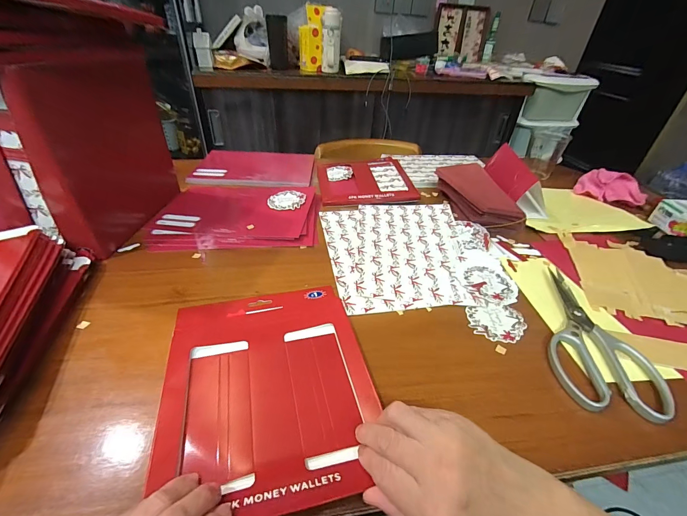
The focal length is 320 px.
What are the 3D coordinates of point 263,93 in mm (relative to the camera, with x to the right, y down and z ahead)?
(-311, -638, 1233)

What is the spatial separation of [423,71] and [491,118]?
367mm

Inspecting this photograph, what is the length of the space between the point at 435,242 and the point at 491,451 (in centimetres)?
34.0

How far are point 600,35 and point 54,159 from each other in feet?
8.533

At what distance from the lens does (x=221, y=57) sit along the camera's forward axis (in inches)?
45.17

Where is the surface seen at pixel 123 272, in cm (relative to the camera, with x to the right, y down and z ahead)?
(-30.5, 2.0, 43.9)

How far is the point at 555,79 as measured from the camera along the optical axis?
1.299m

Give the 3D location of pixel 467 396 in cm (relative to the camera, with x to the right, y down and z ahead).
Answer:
(12.5, 14.0, 32.3)

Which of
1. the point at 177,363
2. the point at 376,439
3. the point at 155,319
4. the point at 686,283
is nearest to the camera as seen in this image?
the point at 376,439

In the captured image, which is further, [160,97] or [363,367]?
[160,97]

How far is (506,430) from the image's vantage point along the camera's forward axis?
0.296m

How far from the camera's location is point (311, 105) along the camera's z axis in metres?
1.255

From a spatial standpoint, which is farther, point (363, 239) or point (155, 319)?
point (363, 239)

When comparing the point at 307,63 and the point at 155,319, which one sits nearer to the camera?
the point at 155,319

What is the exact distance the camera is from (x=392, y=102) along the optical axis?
49.83 inches

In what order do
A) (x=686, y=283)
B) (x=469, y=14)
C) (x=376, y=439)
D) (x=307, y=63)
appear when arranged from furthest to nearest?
(x=469, y=14)
(x=307, y=63)
(x=686, y=283)
(x=376, y=439)

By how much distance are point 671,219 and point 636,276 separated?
0.222 meters

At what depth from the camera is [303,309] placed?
39.7 cm

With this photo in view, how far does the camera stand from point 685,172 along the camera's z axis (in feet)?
5.527

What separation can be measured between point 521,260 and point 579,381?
0.668 ft

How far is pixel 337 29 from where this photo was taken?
3.724 ft

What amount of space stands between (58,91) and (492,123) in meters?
1.479

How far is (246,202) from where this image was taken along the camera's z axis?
0.583 m
